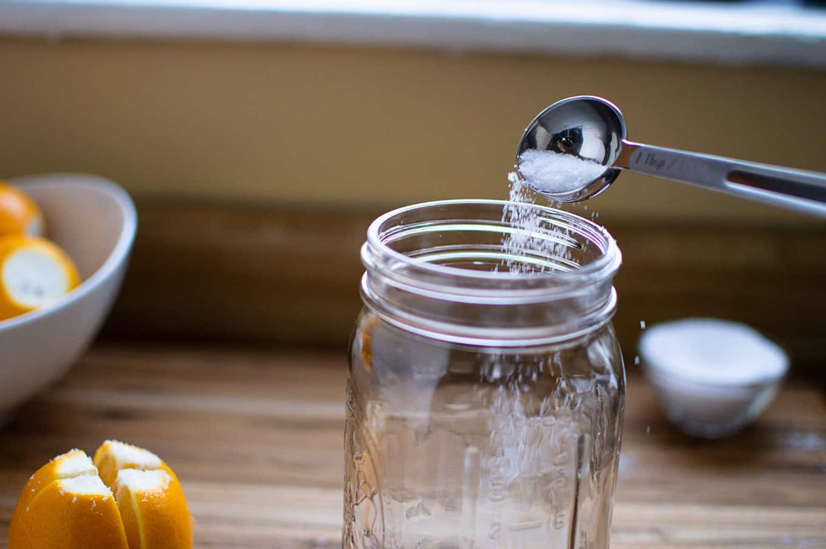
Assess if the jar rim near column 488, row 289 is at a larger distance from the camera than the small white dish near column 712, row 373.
No
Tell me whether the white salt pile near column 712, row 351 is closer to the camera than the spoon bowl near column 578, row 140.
No
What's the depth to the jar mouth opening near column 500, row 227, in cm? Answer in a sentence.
From the viewpoint of this photo, the jar mouth opening near column 500, row 227 is 44.4 centimeters away.
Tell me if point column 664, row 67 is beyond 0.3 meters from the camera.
Yes
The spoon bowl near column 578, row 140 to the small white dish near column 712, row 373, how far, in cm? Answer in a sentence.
The Euclidean distance from the spoon bowl near column 578, row 140 to the small white dish near column 712, row 373 measures 21.8 centimeters.
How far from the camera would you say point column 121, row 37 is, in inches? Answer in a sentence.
The camera is separated from point column 121, row 37 by 25.3 inches.
